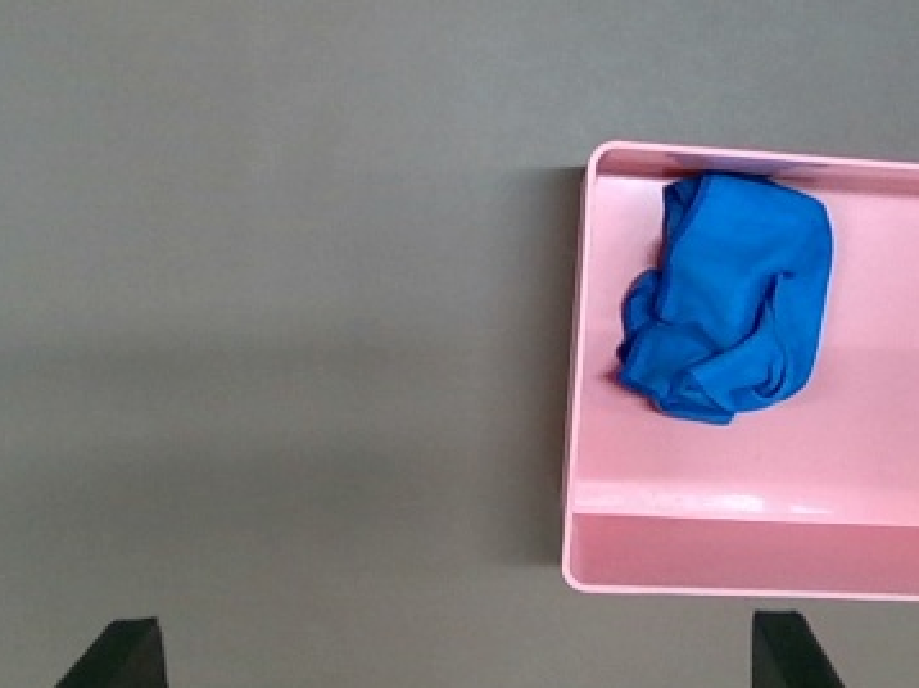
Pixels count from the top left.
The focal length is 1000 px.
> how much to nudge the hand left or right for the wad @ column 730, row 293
13.5 cm to the right
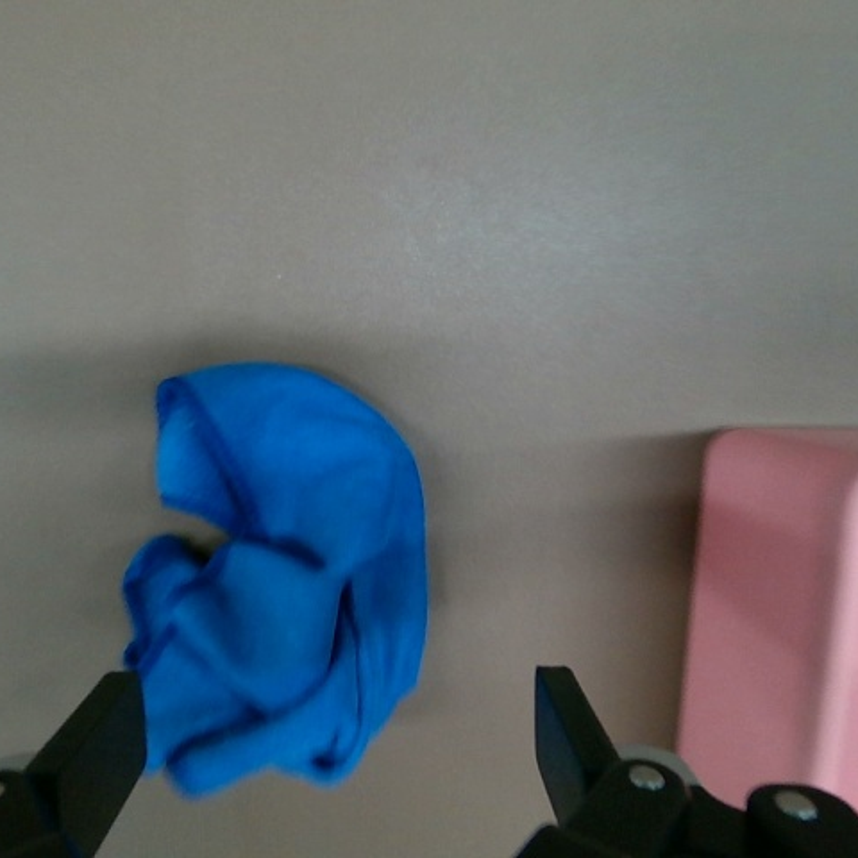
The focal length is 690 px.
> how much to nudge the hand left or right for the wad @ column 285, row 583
2.4 cm to the left
